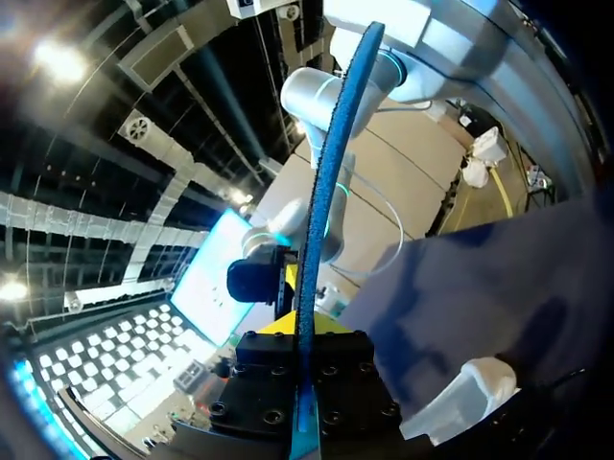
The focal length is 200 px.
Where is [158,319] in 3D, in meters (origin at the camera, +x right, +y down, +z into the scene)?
(-4.772, 2.765, 4.901)

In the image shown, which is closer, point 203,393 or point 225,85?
point 203,393

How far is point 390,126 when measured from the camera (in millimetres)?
2140

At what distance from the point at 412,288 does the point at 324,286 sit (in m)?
1.69

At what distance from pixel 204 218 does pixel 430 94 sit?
690.4cm

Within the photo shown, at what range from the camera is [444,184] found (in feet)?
6.94

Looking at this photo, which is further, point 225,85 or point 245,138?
point 245,138

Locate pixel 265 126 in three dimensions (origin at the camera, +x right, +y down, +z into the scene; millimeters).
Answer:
(-1274, -3449, 5691)

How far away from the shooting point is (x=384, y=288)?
717 mm

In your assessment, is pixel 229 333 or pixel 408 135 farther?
pixel 408 135

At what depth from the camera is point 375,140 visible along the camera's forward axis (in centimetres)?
216.1

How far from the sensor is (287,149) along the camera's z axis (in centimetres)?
711.0

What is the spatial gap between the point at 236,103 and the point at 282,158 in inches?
125.60

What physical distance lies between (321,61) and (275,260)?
7.21 meters

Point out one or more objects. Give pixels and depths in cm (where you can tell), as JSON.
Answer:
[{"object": "insole", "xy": [326, 193], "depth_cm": 7.0}, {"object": "shoe", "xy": [460, 402]}]

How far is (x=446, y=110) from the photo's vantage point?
5.739ft

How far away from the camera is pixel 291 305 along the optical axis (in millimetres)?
304

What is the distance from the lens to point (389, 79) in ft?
1.10
